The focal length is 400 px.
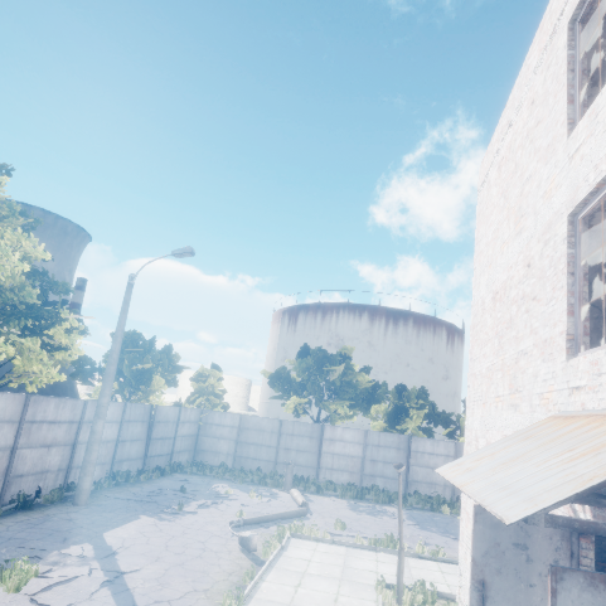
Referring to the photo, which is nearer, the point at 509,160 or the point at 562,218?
the point at 562,218

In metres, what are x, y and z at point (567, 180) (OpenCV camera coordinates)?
(4.05, -1.83, 6.09)

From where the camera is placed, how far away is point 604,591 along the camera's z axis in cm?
260

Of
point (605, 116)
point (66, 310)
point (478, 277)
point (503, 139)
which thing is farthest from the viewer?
point (66, 310)

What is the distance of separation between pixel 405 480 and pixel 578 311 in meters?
22.7

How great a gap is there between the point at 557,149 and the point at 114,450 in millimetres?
20430

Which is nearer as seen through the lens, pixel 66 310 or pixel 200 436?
pixel 66 310

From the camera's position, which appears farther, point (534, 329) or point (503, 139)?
point (503, 139)

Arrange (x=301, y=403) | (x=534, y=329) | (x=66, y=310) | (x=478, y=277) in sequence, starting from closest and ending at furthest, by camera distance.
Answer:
(x=534, y=329), (x=478, y=277), (x=66, y=310), (x=301, y=403)

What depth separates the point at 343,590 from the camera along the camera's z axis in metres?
9.65

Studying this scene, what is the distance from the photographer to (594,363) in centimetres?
464

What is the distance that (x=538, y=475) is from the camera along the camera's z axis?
3.09 meters

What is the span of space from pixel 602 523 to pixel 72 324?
25.0m

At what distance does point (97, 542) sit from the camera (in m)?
11.2

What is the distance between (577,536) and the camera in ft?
15.1

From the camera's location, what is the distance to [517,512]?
255 cm

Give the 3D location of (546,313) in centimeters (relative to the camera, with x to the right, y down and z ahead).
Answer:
(391, 19, 625)

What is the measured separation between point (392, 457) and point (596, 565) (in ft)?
55.2

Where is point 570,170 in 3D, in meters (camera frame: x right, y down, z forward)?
(4.05, -1.96, 6.04)

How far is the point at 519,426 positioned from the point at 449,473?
9.37 ft

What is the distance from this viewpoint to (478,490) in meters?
3.45

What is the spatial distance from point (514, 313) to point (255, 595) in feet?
28.1

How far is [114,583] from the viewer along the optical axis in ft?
29.0
